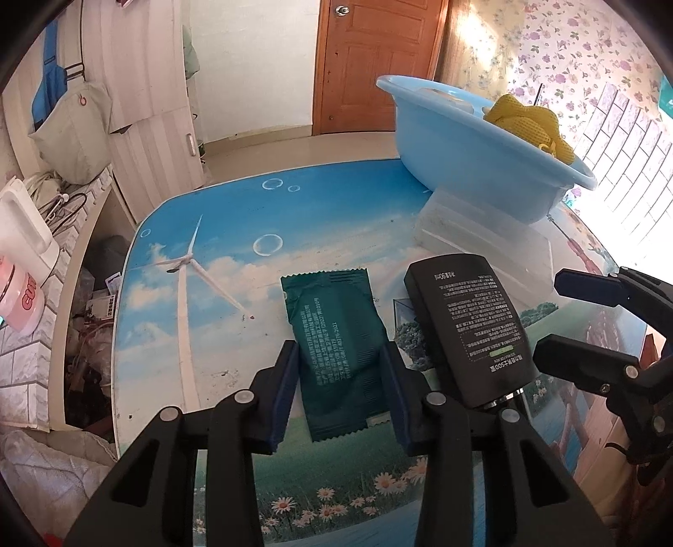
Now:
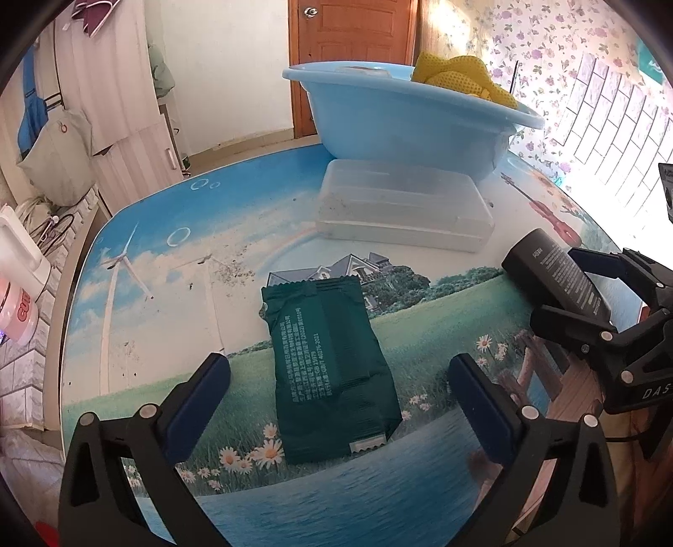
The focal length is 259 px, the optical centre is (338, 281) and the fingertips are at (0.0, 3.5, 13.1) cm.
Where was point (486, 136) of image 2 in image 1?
[551, 190]
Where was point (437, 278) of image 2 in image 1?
[520, 311]
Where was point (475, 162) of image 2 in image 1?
[538, 210]
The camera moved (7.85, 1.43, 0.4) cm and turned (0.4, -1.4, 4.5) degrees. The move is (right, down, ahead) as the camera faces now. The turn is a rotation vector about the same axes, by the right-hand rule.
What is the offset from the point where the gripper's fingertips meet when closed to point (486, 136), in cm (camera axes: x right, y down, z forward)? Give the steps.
Same point in image 1: (551, 190)
Lens distortion: too large to triangulate
Depth by eye ≈ 14.2 cm
Right of the camera ≈ 10.7 cm
Down from the camera ≈ -10.4 cm
From the fingertips = (right, down, depth) - fingertips = (10.7, -10.4, 14.2) - (0.0, 3.5, 13.1) = (10.7, -13.9, 1.1) cm
Between the fingers? no
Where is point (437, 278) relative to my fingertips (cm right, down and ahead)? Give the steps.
Same point in image 1: (520, 311)
Lens distortion: too large to triangulate
Depth by eye ≈ 14.8 cm
Right of the camera ≈ 6.0 cm
Down from the camera ≈ -0.2 cm
From the fingertips = (right, down, depth) - fingertips = (6.0, -0.2, 14.8) - (0.0, 3.5, 13.1) = (6.0, -3.7, 1.7) cm
Between the fingers? no
